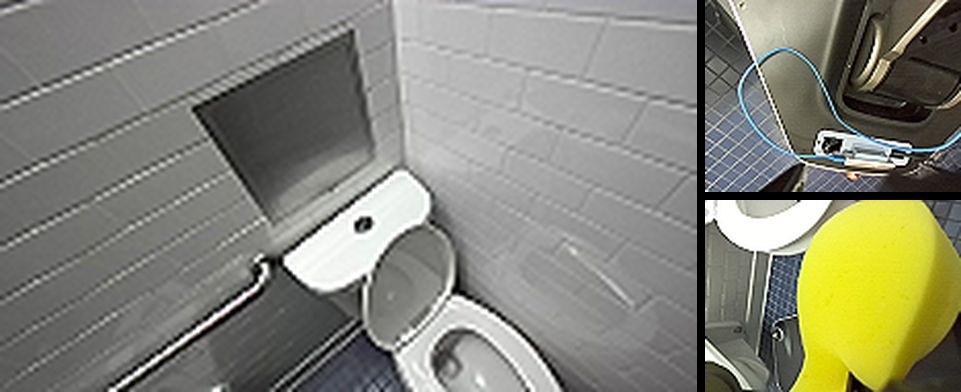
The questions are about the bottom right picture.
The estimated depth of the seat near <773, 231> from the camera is 40.5 cm.
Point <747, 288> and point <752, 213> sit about 60.0 cm from each other.
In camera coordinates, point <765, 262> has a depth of 110.2 cm.
